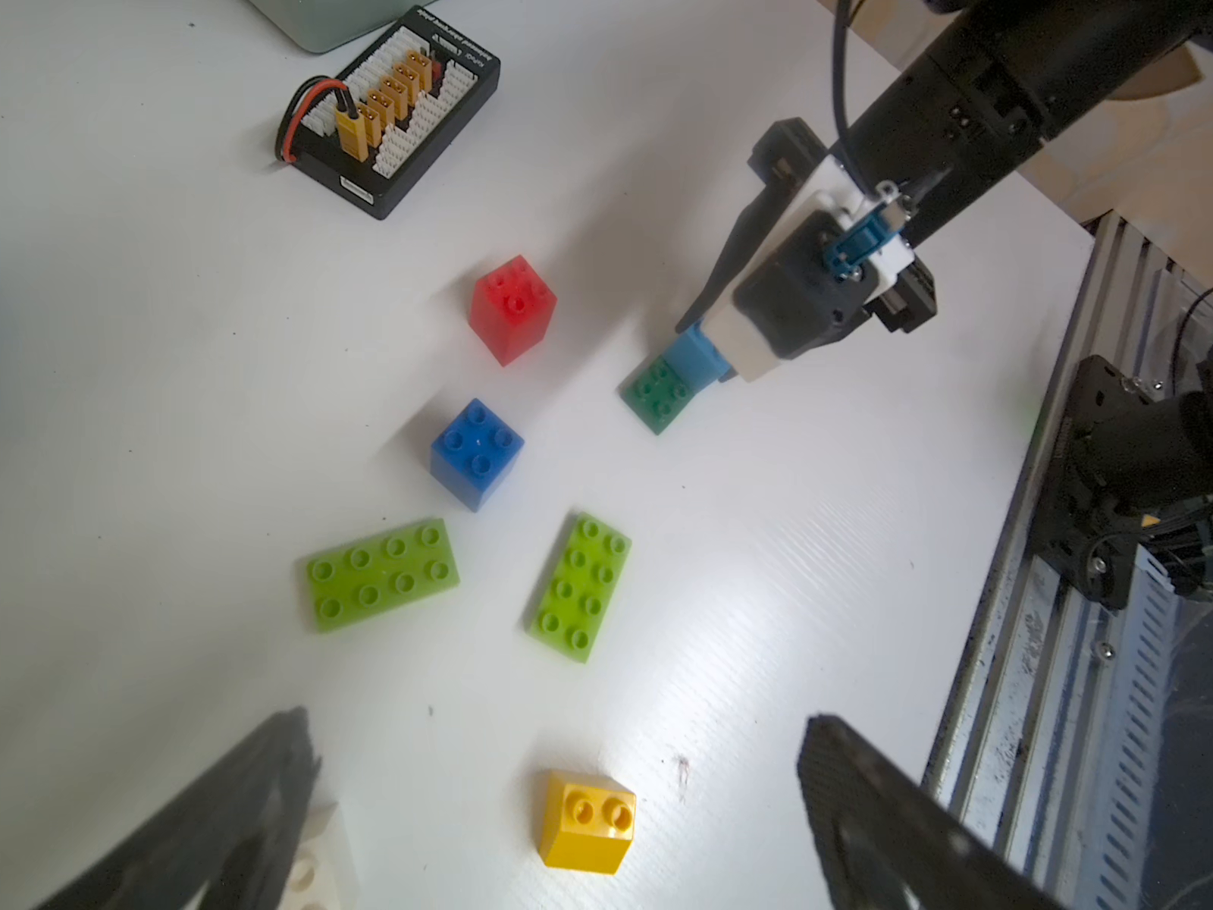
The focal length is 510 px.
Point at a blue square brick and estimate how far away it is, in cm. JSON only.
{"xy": [475, 450], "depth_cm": 23.3}
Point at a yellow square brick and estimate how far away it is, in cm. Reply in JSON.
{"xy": [586, 842], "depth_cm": 20.4}
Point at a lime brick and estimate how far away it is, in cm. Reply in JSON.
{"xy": [389, 570], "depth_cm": 23.1}
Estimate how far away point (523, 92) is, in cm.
35.9
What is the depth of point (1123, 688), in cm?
31.9
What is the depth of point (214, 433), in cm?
24.0
